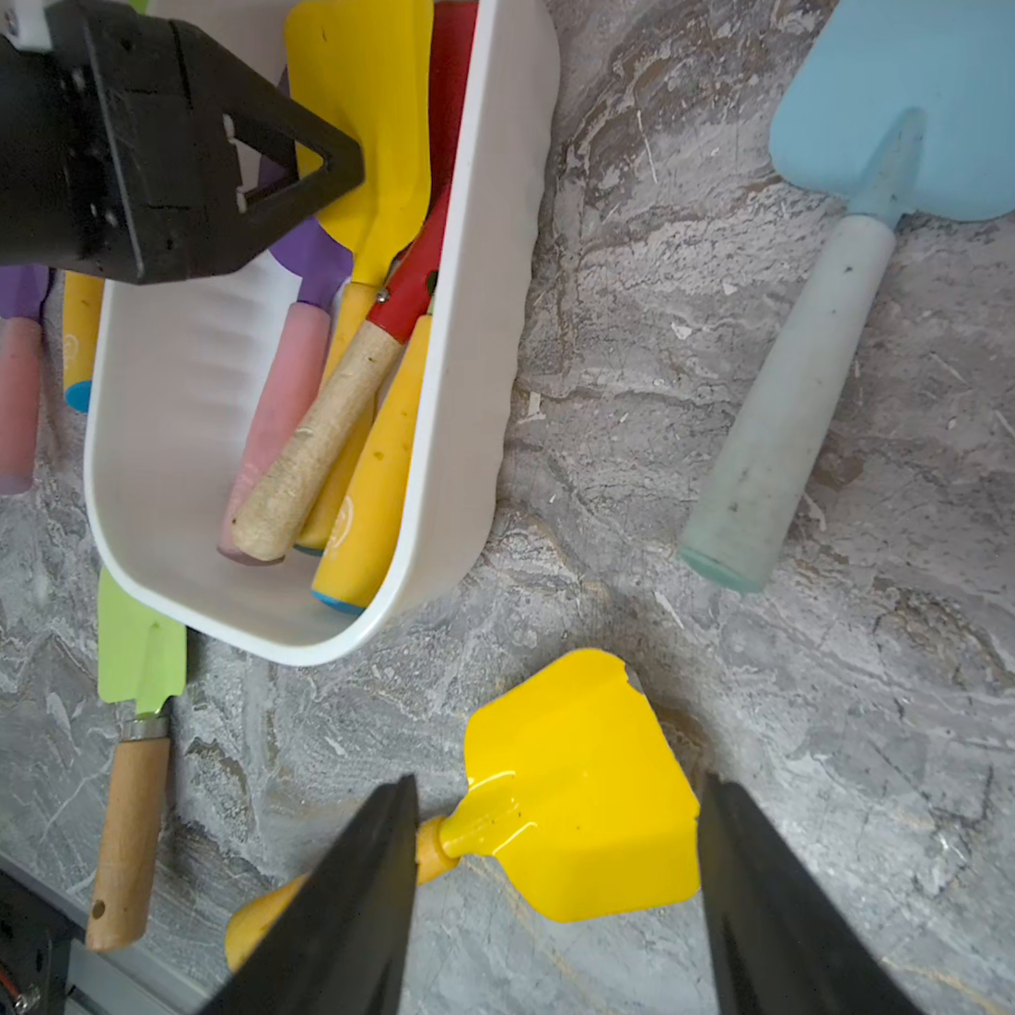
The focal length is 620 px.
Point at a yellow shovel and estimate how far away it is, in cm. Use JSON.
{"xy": [577, 810], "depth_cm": 21.0}
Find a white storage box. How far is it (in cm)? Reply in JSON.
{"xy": [184, 353], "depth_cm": 25.8}
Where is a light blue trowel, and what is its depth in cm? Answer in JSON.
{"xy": [921, 115], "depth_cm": 17.8}
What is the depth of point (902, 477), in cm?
17.9
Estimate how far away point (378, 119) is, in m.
0.239
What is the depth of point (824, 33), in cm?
18.4
